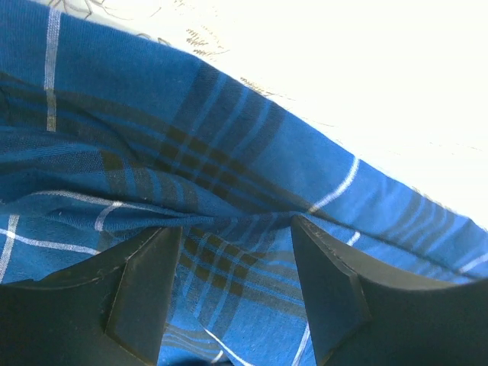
The remaining forward travel before the fingers are even with the plaid cloth at (127, 136) is 1.5cm.
The left/right displacement of the plaid cloth at (127, 136) relative to the tool tip is 4.6cm to the left.
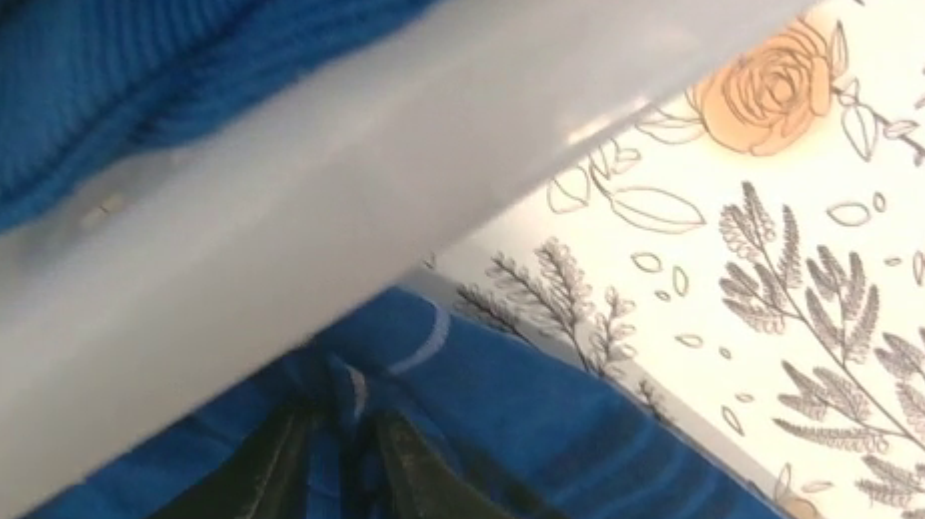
The remaining forward travel before the fingers are even with the plaid cloth at (533, 429) is 1.1cm.
The left/right displacement of the plaid cloth at (533, 429) relative to the tool tip is 4.2cm to the right.
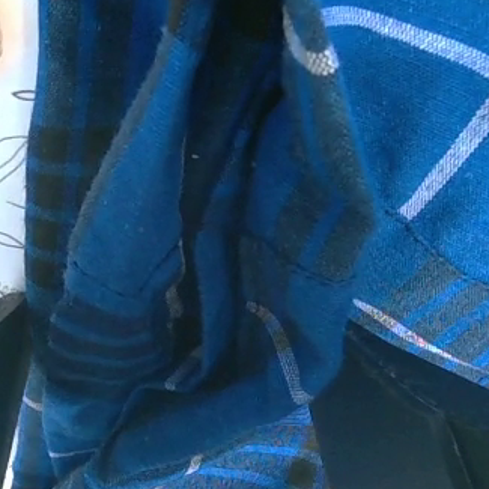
The left/right displacement of the plaid cloth at (336, 98) relative to the tool tip is 2.5cm to the right.
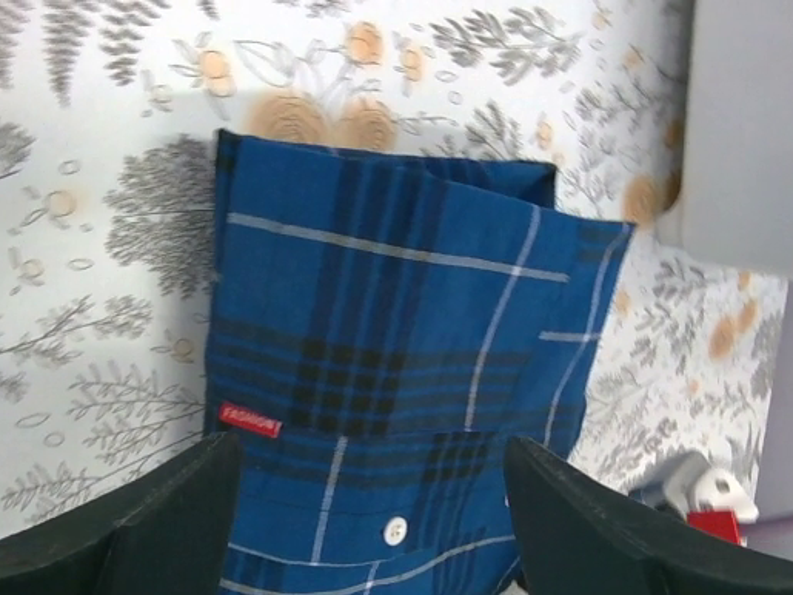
The left/right displacement of the white button at (396, 527) relative to the tool tip is 1.0cm to the right.
